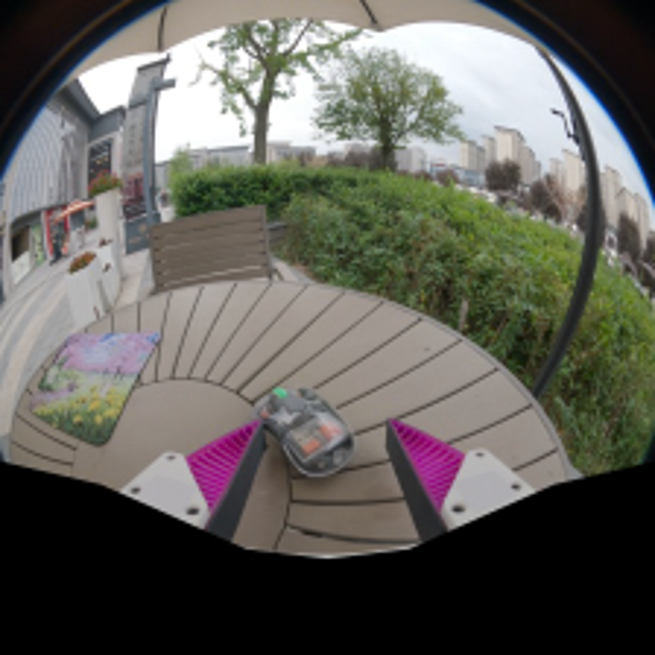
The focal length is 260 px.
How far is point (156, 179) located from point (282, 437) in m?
5.37

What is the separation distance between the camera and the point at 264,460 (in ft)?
0.63

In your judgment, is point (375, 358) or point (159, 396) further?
point (375, 358)

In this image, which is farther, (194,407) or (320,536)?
(194,407)

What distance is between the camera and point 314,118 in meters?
4.46

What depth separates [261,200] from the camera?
3.15m

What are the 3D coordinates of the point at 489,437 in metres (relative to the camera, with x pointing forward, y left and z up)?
(0.201, -0.163, -0.112)

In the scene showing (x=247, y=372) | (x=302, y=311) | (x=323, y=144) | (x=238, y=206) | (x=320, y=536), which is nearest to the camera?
(x=320, y=536)

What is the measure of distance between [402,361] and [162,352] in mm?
326

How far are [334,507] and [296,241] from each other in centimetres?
286.4

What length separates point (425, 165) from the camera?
17.590 ft

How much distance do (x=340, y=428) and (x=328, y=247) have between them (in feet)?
7.65

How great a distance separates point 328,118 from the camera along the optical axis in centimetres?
456.4

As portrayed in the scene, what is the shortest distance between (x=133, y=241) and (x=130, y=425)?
17.958 feet

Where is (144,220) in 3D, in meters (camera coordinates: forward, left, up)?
(3.754, 3.637, 2.101)

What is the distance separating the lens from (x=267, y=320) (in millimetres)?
381

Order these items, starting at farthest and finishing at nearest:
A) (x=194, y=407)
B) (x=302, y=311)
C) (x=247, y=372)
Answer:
(x=302, y=311)
(x=247, y=372)
(x=194, y=407)

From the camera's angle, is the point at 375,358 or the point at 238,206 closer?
the point at 375,358

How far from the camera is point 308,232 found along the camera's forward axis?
2565mm

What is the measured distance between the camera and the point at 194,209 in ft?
8.97

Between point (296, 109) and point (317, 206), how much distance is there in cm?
415.6

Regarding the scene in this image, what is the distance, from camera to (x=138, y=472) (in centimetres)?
15.4

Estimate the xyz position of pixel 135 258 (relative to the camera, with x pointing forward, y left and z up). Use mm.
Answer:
(3491, 3441, 1215)
